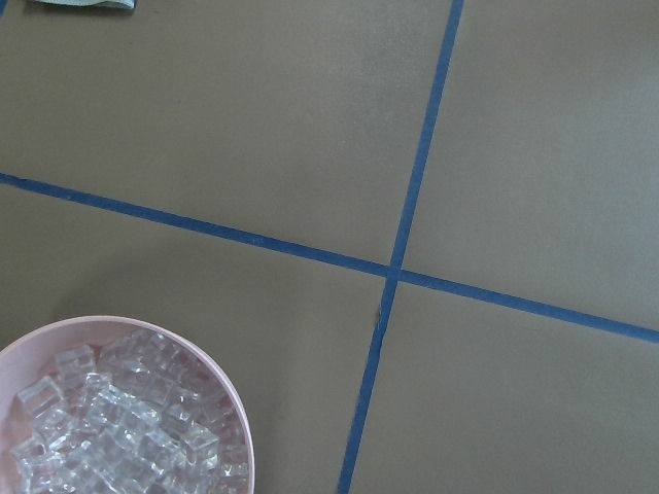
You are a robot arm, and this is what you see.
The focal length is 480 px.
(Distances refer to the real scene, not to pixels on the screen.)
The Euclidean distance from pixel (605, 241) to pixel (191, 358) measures 358 millimetres.
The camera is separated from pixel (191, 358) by 350 millimetres.
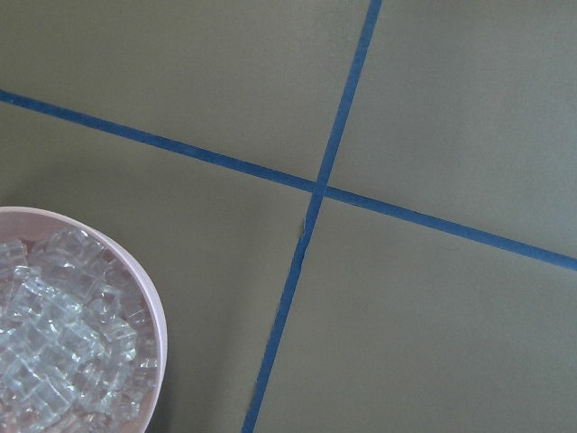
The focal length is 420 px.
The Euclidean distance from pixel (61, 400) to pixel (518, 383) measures 376 millimetres.
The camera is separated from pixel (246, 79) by 376 millimetres.
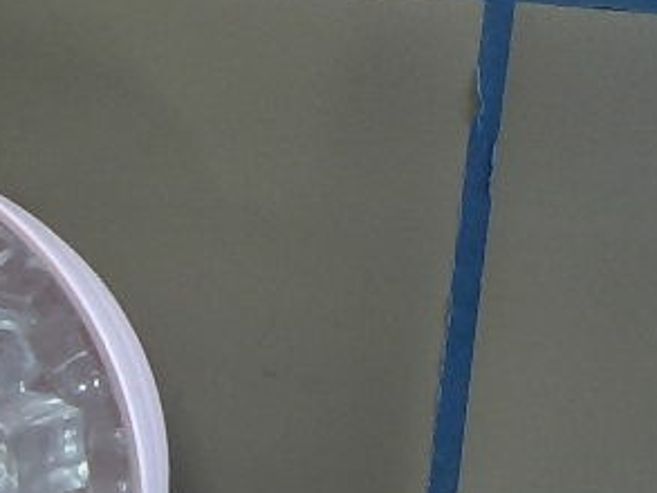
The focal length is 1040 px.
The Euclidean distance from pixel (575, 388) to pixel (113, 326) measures 151 millimetres.
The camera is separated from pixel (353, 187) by 352 millimetres.
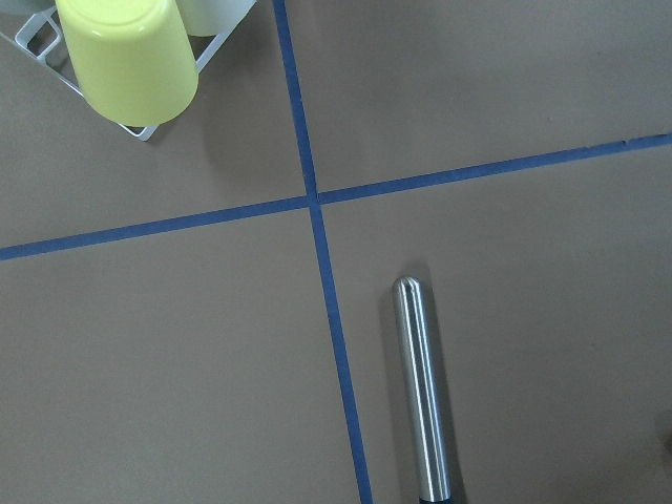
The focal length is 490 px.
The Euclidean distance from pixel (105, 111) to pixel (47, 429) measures 262 millimetres.
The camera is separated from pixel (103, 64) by 264 millimetres.
